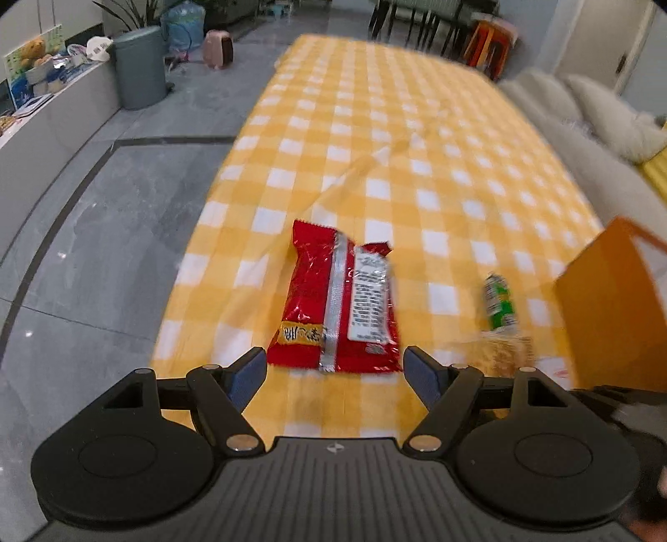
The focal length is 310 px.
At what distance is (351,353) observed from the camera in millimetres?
199

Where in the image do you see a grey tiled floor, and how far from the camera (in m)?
(84, 250), 0.679 m

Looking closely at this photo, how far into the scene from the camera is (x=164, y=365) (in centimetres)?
18.5

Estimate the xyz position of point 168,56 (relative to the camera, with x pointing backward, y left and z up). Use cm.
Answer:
(-153.5, 117.1, 156.0)

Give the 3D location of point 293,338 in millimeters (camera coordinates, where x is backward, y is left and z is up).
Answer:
(-200, 27, -39)

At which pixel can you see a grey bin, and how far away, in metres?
(140,67), 0.975 metres

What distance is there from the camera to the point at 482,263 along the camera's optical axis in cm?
28.3

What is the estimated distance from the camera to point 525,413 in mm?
63

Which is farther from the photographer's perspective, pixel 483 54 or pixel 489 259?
pixel 483 54

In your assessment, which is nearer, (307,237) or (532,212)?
(307,237)

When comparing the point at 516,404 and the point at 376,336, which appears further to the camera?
the point at 376,336

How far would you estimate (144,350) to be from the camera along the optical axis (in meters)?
0.58

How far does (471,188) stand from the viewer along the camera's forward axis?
0.35 m

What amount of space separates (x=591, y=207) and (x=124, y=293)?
45.99 inches

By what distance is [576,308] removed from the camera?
0.796ft

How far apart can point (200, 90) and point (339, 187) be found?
57.91 inches

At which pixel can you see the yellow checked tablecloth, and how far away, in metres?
[375,125], 0.404 metres

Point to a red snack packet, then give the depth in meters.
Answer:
[338, 300], 0.210 meters

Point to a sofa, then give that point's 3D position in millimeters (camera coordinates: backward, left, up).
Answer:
(584, 138), at (-690, -813, 457)

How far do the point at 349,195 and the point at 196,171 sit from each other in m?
0.81

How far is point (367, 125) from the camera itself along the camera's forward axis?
1.312 feet

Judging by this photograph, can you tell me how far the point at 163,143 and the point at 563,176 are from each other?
49.46 inches
